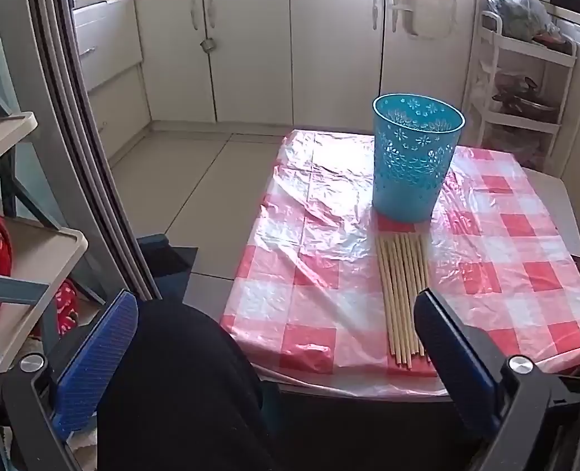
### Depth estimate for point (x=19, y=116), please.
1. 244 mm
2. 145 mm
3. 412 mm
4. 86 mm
1

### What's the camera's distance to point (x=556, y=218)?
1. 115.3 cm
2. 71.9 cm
2

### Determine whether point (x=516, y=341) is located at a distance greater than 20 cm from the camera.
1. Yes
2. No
1

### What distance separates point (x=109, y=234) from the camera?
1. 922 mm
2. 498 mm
2

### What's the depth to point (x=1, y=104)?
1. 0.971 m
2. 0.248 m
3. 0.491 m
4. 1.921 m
2

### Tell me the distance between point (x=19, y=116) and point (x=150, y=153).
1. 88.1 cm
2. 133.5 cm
2

